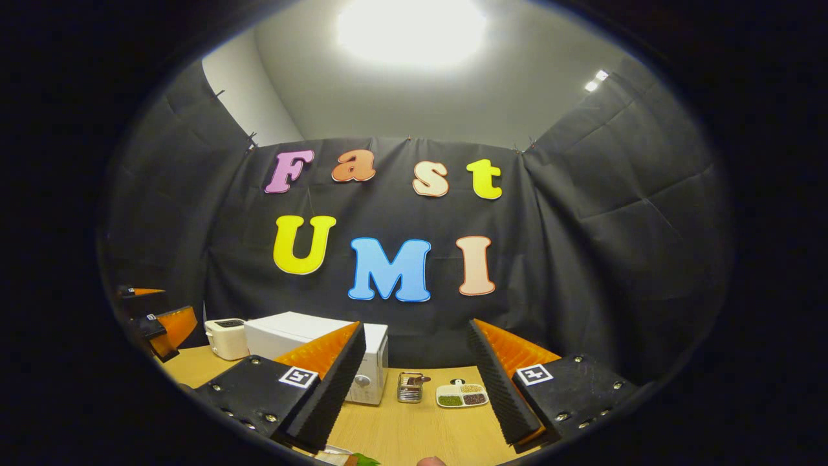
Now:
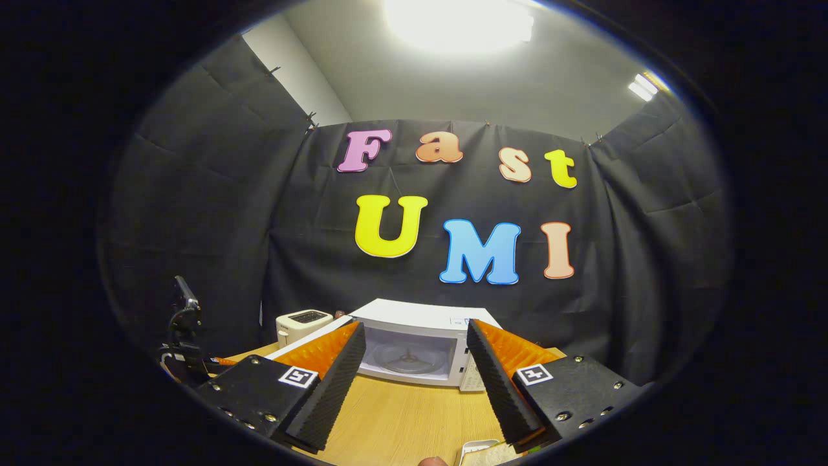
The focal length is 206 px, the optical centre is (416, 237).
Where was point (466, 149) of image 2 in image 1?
[381, 167]
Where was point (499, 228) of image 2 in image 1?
[408, 245]
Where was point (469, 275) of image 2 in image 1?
[377, 292]
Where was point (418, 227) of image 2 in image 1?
[325, 246]
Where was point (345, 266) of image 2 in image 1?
[268, 282]
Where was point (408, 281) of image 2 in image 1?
[319, 297]
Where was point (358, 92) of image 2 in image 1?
[307, 109]
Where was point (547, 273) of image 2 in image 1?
[462, 290]
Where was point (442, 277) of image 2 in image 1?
[351, 294]
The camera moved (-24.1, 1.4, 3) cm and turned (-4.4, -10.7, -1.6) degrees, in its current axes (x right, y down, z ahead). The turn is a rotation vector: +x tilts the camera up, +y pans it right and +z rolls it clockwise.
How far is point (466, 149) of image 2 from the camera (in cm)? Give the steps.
Same point in image 1: (381, 167)
Lens distortion: too large to triangulate
Estimated depth ~ 96.1 cm
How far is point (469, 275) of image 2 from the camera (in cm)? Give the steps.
Same point in image 1: (377, 292)
Lens distortion: too large to triangulate
Estimated depth ~ 83.8 cm
